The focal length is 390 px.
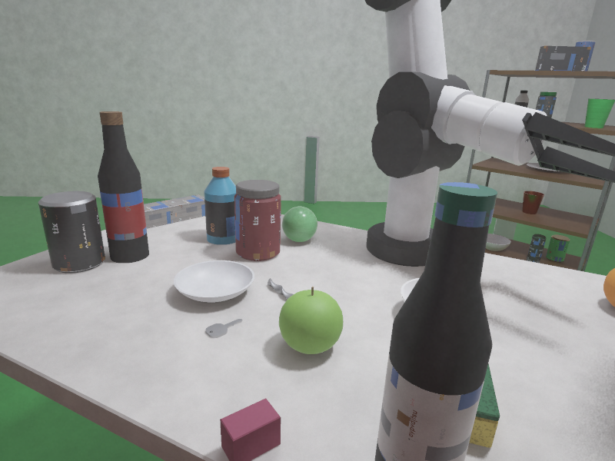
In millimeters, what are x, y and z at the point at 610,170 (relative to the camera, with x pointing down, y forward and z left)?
(-72, 476, -367)

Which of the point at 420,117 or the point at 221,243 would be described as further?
the point at 221,243

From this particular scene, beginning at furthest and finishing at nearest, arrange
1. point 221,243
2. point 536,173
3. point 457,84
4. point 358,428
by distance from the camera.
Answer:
1. point 536,173
2. point 221,243
3. point 457,84
4. point 358,428

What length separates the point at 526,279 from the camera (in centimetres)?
62.9

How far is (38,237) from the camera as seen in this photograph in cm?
239.8

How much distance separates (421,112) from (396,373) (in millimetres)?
436

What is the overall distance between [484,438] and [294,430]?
0.524 ft

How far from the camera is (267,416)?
1.029 feet

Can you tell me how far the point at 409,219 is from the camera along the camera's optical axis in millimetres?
655

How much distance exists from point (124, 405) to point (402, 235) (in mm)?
477

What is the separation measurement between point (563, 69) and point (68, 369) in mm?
1888

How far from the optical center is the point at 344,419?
0.352 meters

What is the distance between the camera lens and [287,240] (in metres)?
0.747

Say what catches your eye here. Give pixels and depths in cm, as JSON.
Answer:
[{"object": "bowl", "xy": [214, 280], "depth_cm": 57.7}, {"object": "block", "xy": [250, 432], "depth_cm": 30.0}, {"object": "bottle", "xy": [121, 194], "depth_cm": 59.2}]

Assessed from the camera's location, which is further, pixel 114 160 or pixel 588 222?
pixel 588 222

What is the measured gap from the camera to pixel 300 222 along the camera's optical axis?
70.1 cm

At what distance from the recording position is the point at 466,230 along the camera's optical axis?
20.9 centimetres

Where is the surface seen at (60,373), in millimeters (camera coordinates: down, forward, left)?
(144, 393, 248)
